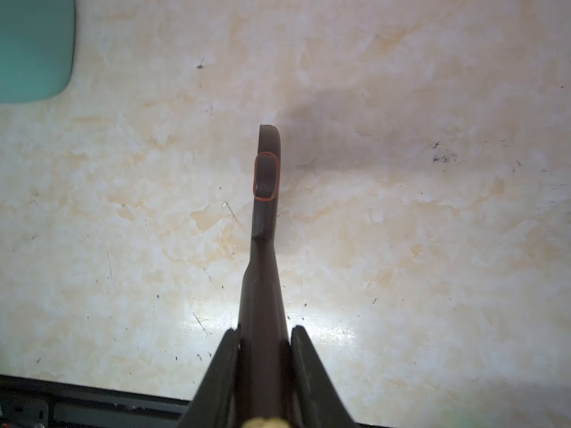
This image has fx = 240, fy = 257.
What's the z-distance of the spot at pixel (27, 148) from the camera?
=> Around 32.0 centimetres
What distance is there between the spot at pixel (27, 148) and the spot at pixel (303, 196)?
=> Around 41.1 centimetres
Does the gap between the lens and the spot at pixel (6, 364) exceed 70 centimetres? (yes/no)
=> No
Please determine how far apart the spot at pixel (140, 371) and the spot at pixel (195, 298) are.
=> Around 11.9 centimetres
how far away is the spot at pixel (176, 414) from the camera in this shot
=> Around 30.7 centimetres
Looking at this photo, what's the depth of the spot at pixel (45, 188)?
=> Around 31.8 centimetres
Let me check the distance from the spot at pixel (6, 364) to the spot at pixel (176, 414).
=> Around 26.1 centimetres
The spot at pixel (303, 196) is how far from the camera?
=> Around 30.3 centimetres
